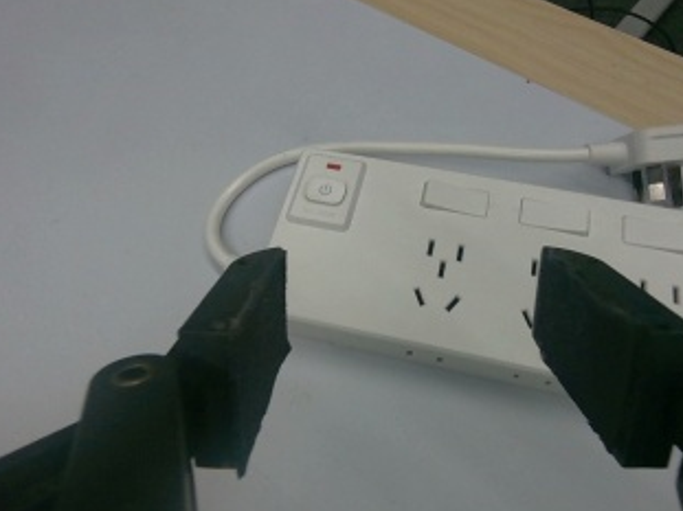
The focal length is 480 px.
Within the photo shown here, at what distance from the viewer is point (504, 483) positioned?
182mm

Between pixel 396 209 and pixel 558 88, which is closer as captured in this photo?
pixel 396 209

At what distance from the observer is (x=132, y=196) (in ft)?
0.86

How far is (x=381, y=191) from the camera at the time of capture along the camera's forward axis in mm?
219

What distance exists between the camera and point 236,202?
0.25 metres

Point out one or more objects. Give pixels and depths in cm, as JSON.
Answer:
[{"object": "switch", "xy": [328, 194], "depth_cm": 21.9}]

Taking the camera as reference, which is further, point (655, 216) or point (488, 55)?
point (488, 55)

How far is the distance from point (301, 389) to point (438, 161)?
135 mm

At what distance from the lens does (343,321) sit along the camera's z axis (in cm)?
19.3

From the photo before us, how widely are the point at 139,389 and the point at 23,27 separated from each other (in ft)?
1.23

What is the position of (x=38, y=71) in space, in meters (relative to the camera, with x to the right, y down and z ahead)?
(-0.194, -0.119, 0.315)

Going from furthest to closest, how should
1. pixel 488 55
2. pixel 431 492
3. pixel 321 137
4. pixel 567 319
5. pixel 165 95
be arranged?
1. pixel 488 55
2. pixel 165 95
3. pixel 321 137
4. pixel 431 492
5. pixel 567 319

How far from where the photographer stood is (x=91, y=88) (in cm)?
30.3

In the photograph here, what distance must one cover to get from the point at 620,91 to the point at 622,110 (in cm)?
1.7

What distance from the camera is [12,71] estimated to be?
31.7 centimetres

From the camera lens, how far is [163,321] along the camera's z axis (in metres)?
0.23

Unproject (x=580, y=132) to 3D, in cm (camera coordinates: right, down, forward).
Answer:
(13.2, -6.8, 25.5)

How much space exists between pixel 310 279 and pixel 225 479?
0.09 metres
